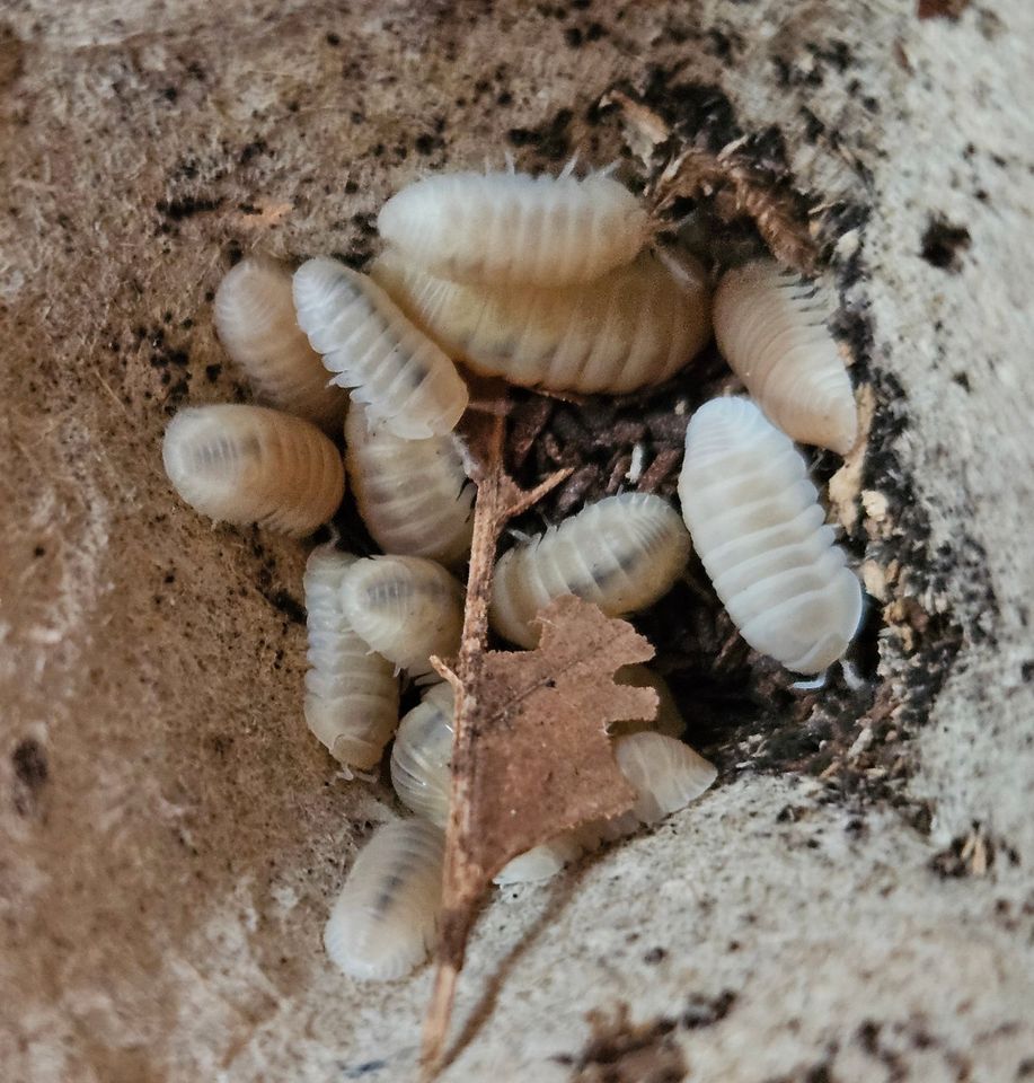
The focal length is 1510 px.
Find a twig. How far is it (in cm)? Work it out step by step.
Location: (466, 672)
Edge pixels: (426, 1079), (500, 396)
Span in pixels = √((500 − 426)² + (1079 − 396)²) = 687 px
Real span ≈ 2.9 cm
Depth = focal length × real span / span in pixels = 1510 × 2.9 / 687 = 6.4 cm
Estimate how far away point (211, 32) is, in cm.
6.1
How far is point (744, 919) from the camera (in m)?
0.054
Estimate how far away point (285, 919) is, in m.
0.062
